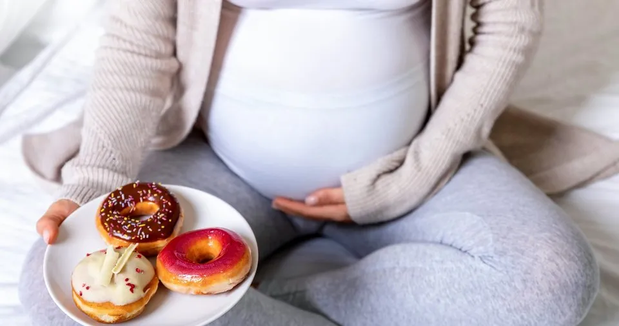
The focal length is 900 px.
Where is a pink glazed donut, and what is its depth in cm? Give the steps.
Pixel: (204, 261)
Endpoints: (157, 269), (251, 254)
Apparent span = √((251 − 157)² + (269 − 254)²) = 95 px
True span ≈ 9.0 cm
Depth = focal length × true span / apparent span = 900 × 9.0 / 95 = 85.3 cm
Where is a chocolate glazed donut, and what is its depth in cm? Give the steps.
Pixel: (140, 217)
Endpoints: (95, 218), (182, 216)
Apparent span = √((182 − 95)² + (218 − 216)²) = 87 px
True span ≈ 8.7 cm
Depth = focal length × true span / apparent span = 900 × 8.7 / 87 = 90.0 cm
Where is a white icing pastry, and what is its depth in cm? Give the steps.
Pixel: (118, 282)
Endpoints: (71, 281), (154, 275)
Apparent span = √((154 − 71)² + (281 − 275)²) = 83 px
True span ≈ 7.7 cm
Depth = focal length × true span / apparent span = 900 × 7.7 / 83 = 83.5 cm
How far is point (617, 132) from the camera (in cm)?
128.5
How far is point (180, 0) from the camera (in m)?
1.068
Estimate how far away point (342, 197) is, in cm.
113.0
